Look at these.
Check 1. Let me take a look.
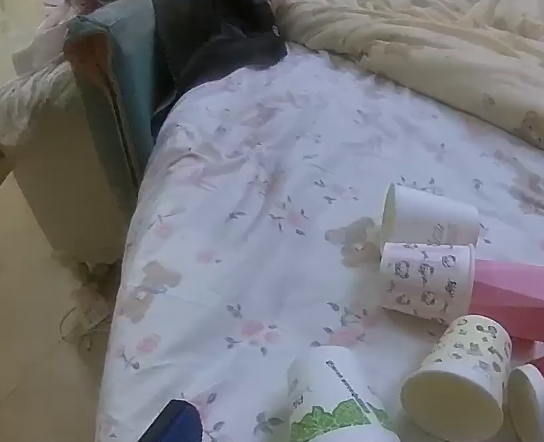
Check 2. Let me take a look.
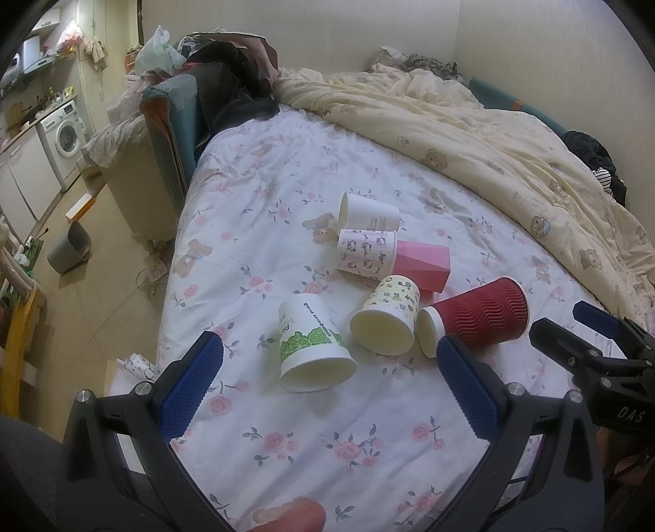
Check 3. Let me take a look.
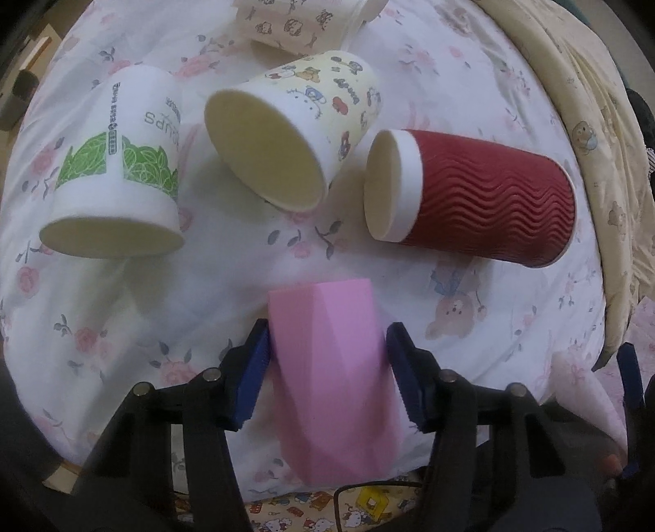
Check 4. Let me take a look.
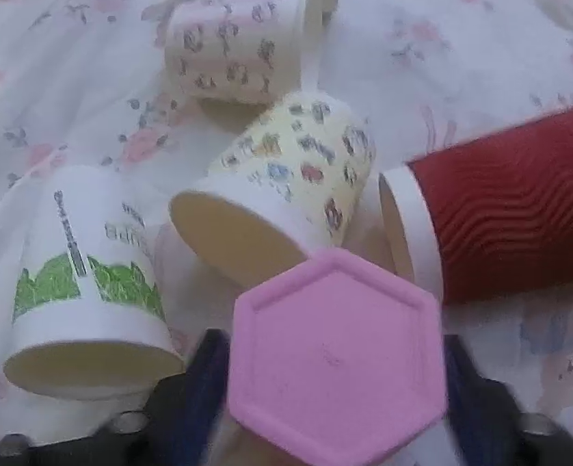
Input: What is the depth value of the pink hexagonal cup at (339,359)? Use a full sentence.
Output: Along the camera's viewing axis, the pink hexagonal cup at (339,359) is 8.9 centimetres out.
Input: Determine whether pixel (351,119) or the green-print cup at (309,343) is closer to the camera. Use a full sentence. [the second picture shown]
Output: Comparing how far pixel (351,119) and the green-print cup at (309,343) are from the camera, the nearer is the green-print cup at (309,343).
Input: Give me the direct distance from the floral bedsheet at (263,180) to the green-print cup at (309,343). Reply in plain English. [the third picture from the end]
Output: Straight-line distance, the floral bedsheet at (263,180) to the green-print cup at (309,343): 35.4 centimetres.
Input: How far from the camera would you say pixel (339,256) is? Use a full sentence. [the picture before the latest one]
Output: The distance between the lens and pixel (339,256) is 14.7 centimetres.
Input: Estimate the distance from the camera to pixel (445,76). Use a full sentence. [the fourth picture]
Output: From the look of it, pixel (445,76) is 22.9 centimetres from the camera.
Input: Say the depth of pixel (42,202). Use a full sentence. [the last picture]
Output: The z-distance from the camera to pixel (42,202) is 15.3 centimetres.
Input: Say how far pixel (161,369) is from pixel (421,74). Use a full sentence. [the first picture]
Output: Pixel (161,369) and pixel (421,74) sit about 60.5 centimetres from each other.
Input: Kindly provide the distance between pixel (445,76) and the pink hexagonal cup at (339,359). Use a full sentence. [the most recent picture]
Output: The distance separating pixel (445,76) and the pink hexagonal cup at (339,359) is roughly 20.4 centimetres.
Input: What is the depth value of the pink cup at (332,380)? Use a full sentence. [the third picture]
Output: In camera coordinates, the pink cup at (332,380) has a depth of 9.2 centimetres.
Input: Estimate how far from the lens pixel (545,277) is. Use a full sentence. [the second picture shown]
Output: Pixel (545,277) sits 34.9 centimetres from the camera.
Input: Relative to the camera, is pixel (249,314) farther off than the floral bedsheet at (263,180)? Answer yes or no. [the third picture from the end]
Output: No.
